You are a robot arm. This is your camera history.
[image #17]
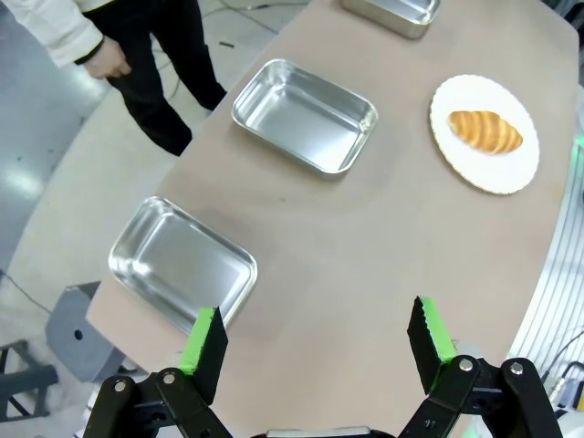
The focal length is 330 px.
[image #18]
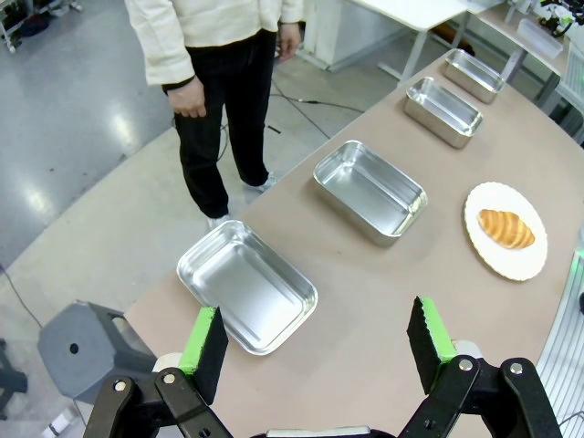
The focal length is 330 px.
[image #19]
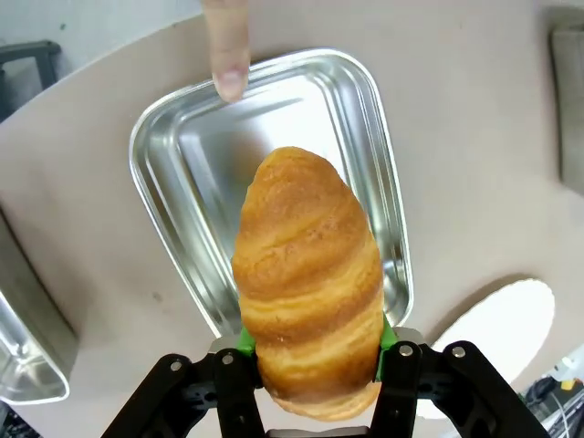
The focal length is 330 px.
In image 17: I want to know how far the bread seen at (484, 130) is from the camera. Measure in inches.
About 17.5 inches

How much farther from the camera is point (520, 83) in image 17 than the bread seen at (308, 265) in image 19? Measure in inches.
16.3 inches

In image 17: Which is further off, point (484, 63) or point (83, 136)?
Point (83, 136)

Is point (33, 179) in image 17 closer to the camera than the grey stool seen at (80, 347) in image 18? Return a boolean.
False

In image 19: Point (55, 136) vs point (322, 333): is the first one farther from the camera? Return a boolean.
True

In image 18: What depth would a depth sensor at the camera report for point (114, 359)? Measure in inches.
About 31.7 inches

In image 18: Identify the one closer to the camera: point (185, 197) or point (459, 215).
Point (459, 215)

